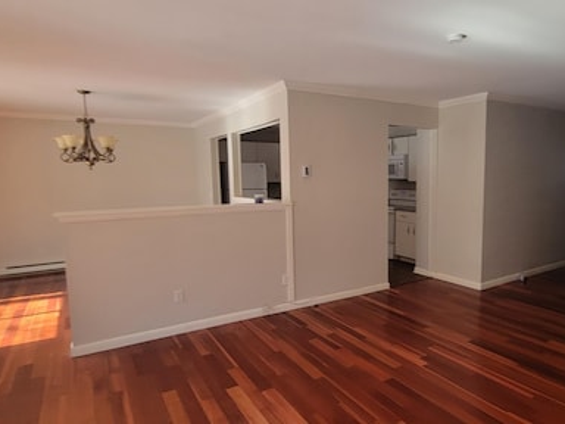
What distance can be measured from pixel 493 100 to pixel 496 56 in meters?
1.66

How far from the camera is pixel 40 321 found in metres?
4.29

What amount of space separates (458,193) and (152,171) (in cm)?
484

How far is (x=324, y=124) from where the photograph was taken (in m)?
4.11

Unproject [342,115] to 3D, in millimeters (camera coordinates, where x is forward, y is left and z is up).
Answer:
(4193, -642, 1012)

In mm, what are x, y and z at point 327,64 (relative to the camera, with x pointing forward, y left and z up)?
(3200, -371, 1178)

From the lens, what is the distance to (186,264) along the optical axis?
3.75 m

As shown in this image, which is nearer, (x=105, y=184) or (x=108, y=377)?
(x=108, y=377)

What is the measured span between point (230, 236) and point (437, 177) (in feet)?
8.93

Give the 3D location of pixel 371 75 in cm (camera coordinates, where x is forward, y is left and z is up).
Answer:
(353, -81, 122)

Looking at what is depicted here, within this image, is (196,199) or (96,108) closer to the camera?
(96,108)

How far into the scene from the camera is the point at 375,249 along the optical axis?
456 centimetres

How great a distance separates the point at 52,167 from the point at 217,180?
7.45 feet

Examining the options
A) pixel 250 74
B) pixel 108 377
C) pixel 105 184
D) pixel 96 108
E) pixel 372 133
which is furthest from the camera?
pixel 105 184

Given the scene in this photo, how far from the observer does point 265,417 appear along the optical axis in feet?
7.74

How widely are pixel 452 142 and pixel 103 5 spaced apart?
387 centimetres

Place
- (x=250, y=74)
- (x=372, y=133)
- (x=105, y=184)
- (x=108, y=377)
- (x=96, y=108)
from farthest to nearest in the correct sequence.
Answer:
(x=105, y=184)
(x=96, y=108)
(x=372, y=133)
(x=250, y=74)
(x=108, y=377)

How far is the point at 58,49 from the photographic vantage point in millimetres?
3032

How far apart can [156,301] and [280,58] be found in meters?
2.27

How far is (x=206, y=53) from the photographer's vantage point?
3044 mm

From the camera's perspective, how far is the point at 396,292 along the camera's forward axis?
4.52 m

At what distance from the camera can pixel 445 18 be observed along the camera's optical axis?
2169 mm

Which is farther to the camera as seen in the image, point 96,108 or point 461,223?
point 96,108
